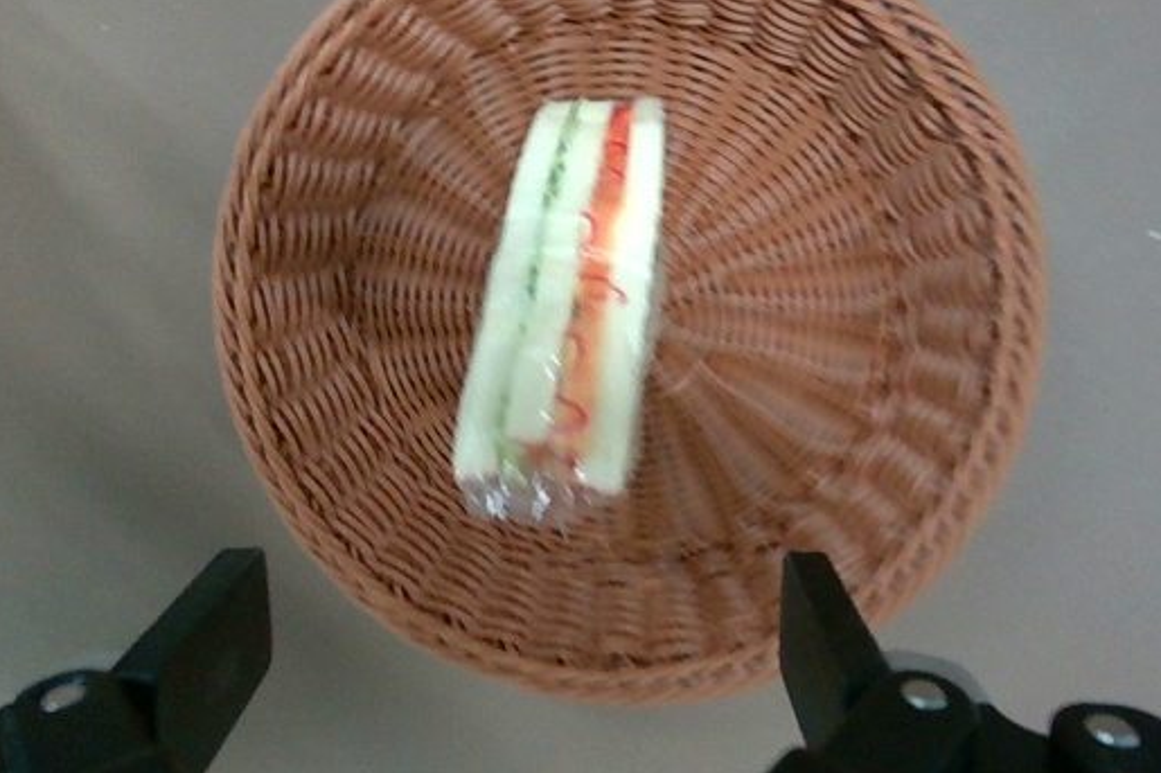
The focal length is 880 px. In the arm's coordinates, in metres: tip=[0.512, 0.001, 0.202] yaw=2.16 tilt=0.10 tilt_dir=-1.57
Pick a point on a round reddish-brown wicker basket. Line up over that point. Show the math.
Round reddish-brown wicker basket: pixel (321, 158)
Where the gripper would land: (574, 440)
Offset right in the picture ≈ -0.103 m
Offset up in the picture ≈ 0.081 m
Picture right, in the arm's axes = (cos(yaw), sin(yaw)) = (cos(2.16), sin(2.16)) = (-0.556, 0.831)
Picture up, in the arm's axes = (-sin(yaw), cos(yaw)) = (-0.831, -0.556)
Move = offset right * picture right + offset up * picture up = -0.103 * (-0.556, 0.831) + 0.081 * (-0.831, -0.556) = (-0.010, -0.131) m
New position = tip + move = (0.512, 0.001) + (-0.010, -0.131) = (0.502, -0.130) m
Distance to move = sqrt((-0.010)^2 + (-0.131)^2) = 0.131 m
Already lined up (within 0.02 m)? 0.131 >= 0.02, so no
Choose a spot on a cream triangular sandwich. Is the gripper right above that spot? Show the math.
Cream triangular sandwich: pixel (564, 307)
Where the gripper would land: (574, 440)
Offset right in the picture ≈ -0.005 m
Offset up in the picture ≈ 0.034 m
Picture right, in the arm's axes = (cos(yaw), sin(yaw)) = (cos(2.16), sin(2.16)) = (-0.556, 0.831)
Picture up, in the arm's axes = (-sin(yaw), cos(yaw)) = (-0.831, -0.556)
Move = offset right * picture right + offset up * picture up = -0.005 * (-0.556, 0.831) + 0.034 * (-0.831, -0.556) = (-0.025, -0.023) m
New position = tip + move = (0.512, 0.001) + (-0.025, -0.023) = (0.487, -0.022) m
Distance to move = sqrt((-0.025)^2 + (-0.023)^2) = 0.034 m
Lined up (within 0.02 m)? 0.034 >= 0.02, so no
